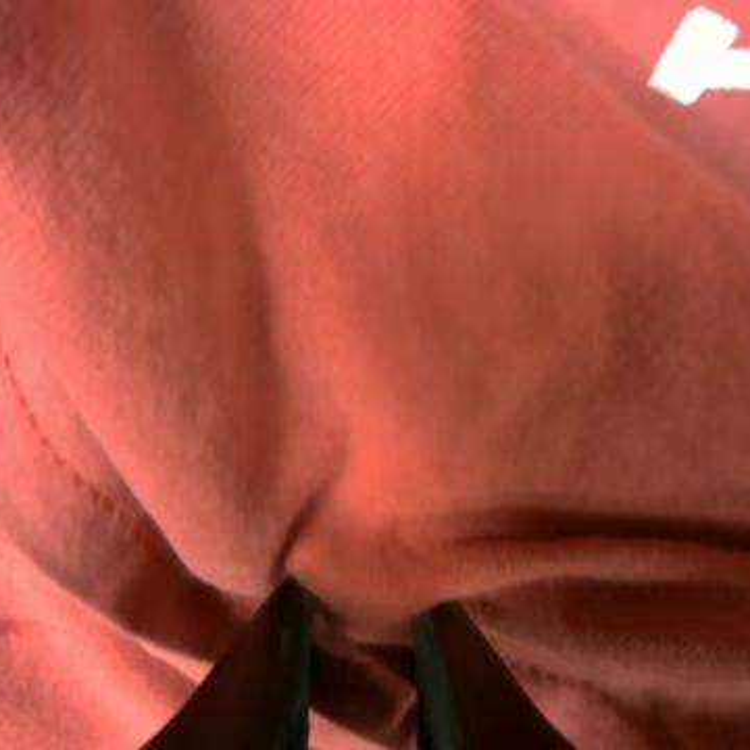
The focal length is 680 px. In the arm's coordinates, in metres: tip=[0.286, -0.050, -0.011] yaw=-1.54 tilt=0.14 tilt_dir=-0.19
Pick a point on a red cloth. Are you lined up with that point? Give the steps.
Red cloth: at (226, 294)
Spot straight below the gripper: (361, 616)
Error right in the picture: about -0.018 m
Error up in the picture: about 0.045 m
Picture right, in the arm's axes = (cos(yaw), sin(yaw)) = (cos(-1.54), sin(-1.54)) = (0.031, -1.000)
Picture up, in the arm's axes = (-sin(yaw), cos(yaw)) = (1.000, 0.031)
Move = error right * picture right + error up * picture up = -0.018 * (0.031, -1.000) + 0.045 * (1.000, 0.031) = (0.044, 0.019) m
Target = tip + move = (0.286, -0.050) + (0.044, 0.019) = (0.330, -0.031) m
Length of the move = sqrt(0.044^2 + 0.019^2) = 0.048 m
Lined up (within 0.02 m)? 0.048 >= 0.02, so no
